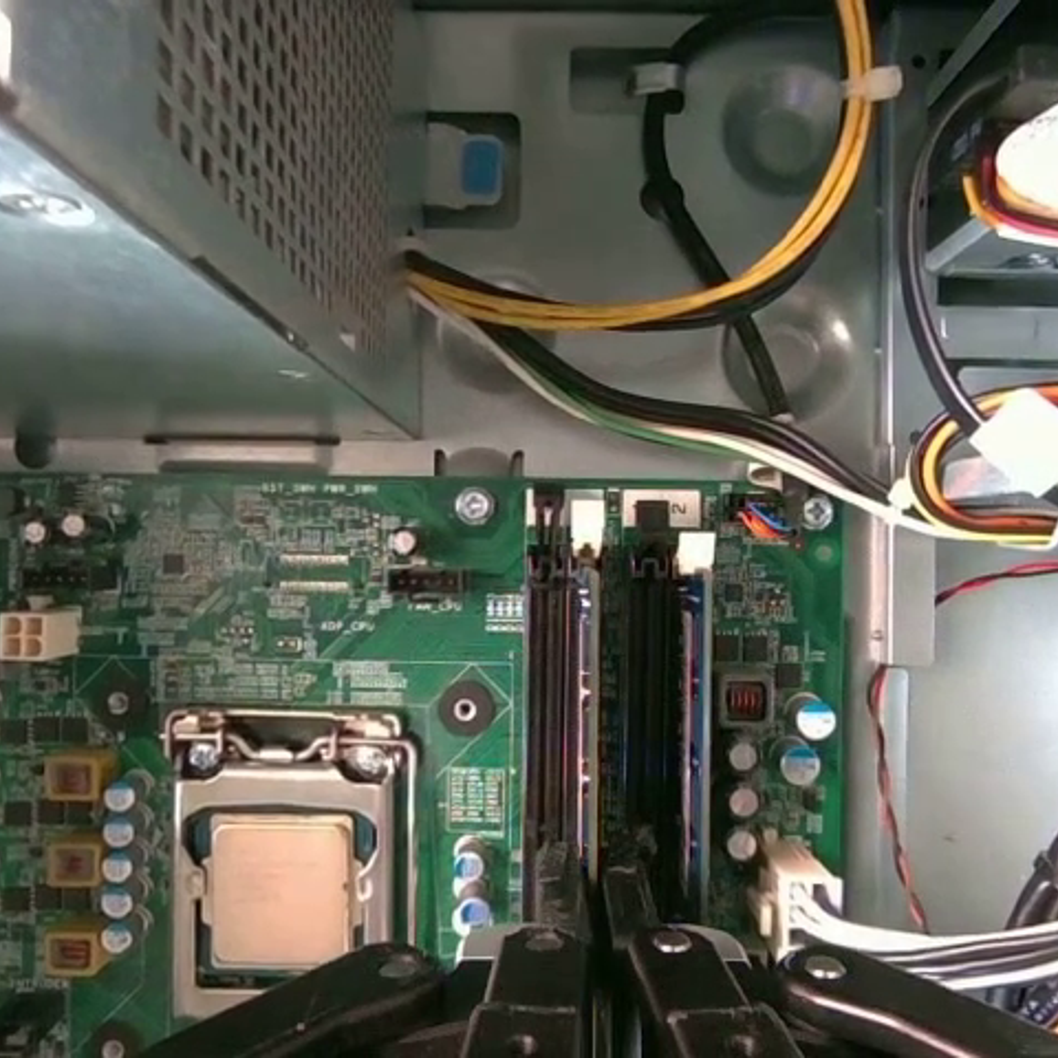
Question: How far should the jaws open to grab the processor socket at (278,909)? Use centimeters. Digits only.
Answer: 3.1

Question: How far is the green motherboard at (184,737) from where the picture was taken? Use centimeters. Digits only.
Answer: 18.4

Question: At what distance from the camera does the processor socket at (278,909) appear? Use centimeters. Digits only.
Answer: 18.1

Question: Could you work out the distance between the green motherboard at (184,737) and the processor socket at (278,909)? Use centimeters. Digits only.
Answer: 4.1

